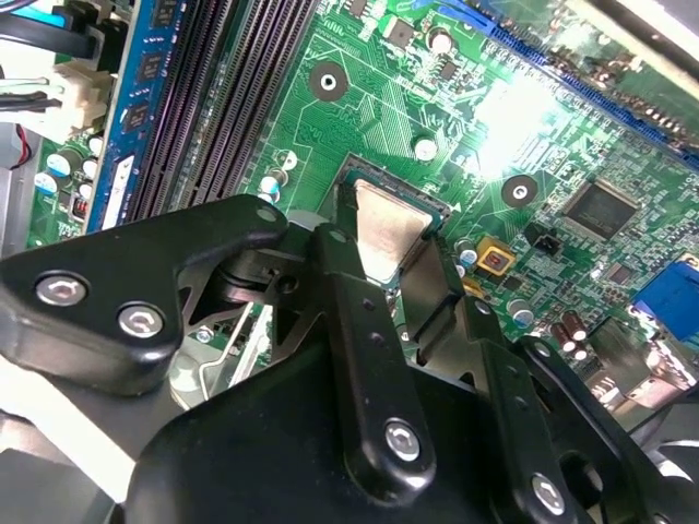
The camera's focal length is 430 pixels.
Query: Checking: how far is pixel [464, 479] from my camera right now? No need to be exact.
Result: Approximately 7 cm.
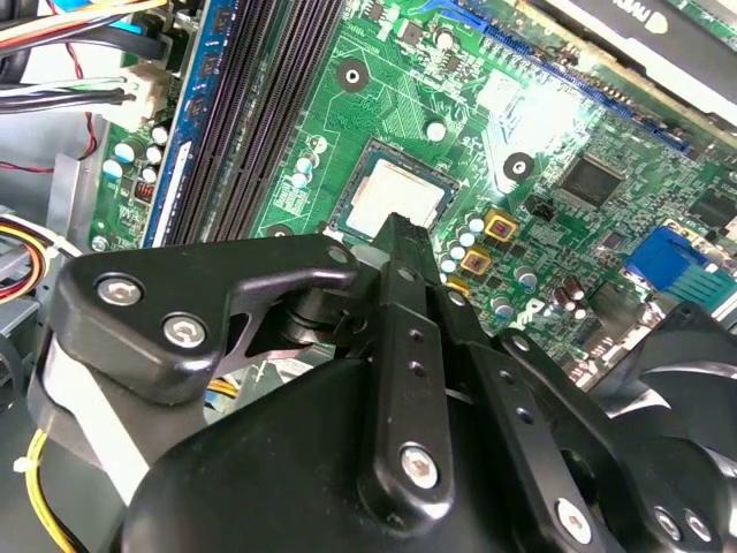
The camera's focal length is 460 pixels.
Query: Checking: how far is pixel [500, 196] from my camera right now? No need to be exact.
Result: Approximately 19 cm.
